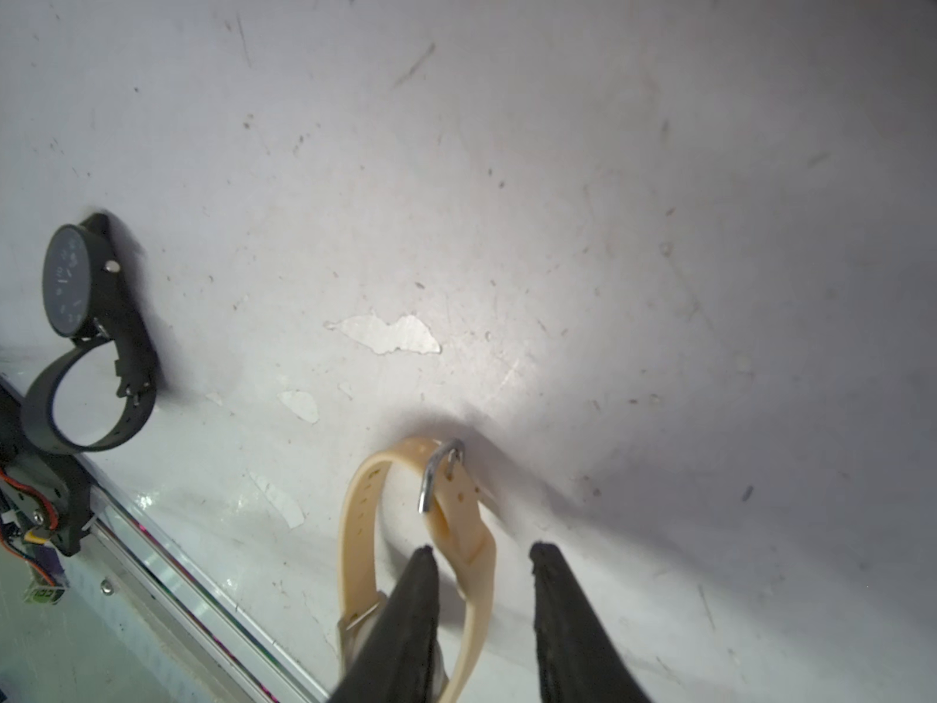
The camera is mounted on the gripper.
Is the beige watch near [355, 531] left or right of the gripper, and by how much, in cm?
Left 4.2 cm.
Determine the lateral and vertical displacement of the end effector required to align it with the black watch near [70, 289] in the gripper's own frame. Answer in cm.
Left 15.6 cm, up 3.9 cm.
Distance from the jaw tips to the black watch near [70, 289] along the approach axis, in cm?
7.7 cm.
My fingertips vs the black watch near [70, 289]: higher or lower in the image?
Lower.
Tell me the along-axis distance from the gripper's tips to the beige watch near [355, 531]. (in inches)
1.0 in.
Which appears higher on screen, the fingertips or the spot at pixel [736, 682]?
The fingertips.
